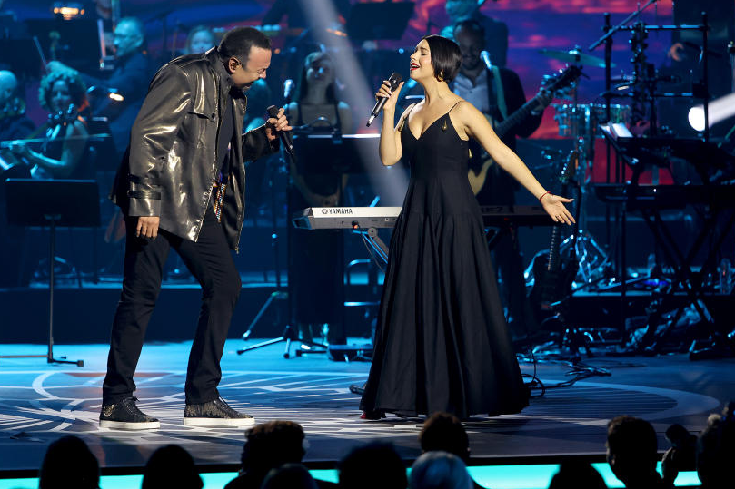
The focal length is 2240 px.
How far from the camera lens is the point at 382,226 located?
34.9ft

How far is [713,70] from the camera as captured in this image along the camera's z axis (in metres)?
23.3

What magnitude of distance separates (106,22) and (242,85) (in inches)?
577

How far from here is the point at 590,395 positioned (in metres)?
11.2

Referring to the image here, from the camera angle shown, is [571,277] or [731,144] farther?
[731,144]

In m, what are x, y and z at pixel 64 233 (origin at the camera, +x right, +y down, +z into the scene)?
(-3.04, -0.11, 22.44)

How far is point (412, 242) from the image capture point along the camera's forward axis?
9166 millimetres

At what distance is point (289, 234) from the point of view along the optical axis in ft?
52.7

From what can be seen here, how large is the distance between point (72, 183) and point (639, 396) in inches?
210

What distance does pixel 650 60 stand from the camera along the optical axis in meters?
24.1

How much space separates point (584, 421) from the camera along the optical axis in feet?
30.2

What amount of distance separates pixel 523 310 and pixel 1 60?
835 centimetres

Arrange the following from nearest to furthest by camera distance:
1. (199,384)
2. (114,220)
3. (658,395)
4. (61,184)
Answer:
(199,384), (658,395), (61,184), (114,220)

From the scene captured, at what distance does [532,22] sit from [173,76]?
611 inches

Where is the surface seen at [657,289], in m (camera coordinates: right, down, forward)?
(2.20, 0.34, 16.98)

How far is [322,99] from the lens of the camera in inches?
641

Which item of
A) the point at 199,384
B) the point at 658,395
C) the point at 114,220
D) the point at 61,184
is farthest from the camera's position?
the point at 114,220

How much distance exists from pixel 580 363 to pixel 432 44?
18.3 ft

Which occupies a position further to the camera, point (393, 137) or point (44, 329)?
point (44, 329)

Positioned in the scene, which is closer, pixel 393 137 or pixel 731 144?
pixel 393 137

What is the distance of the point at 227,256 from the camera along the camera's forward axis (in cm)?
899

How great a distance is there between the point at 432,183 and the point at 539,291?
295 inches

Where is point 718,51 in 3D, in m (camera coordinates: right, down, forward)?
(3.60, -1.99, 23.04)
